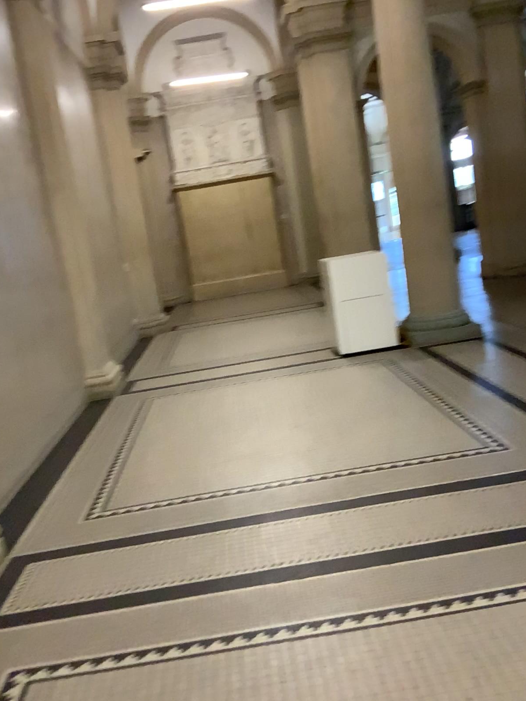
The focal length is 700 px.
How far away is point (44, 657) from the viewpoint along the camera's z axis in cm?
265

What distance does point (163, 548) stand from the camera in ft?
11.2

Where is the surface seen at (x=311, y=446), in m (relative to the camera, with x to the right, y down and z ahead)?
(0.31, 0.62, 4.60)

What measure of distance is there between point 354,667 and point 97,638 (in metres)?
1.03

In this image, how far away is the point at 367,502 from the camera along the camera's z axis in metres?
3.59

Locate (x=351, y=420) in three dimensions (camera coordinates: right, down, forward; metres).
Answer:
(0.62, 0.49, 4.99)

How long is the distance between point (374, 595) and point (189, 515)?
132 centimetres

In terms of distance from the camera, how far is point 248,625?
8.69 ft

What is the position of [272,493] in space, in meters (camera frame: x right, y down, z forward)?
(0.05, 0.78, 3.91)

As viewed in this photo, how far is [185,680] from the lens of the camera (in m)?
2.39

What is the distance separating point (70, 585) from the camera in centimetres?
320

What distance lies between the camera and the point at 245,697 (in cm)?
226

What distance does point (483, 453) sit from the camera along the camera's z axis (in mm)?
4042

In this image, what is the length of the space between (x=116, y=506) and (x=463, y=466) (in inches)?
76.9

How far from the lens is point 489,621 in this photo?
2.45 m
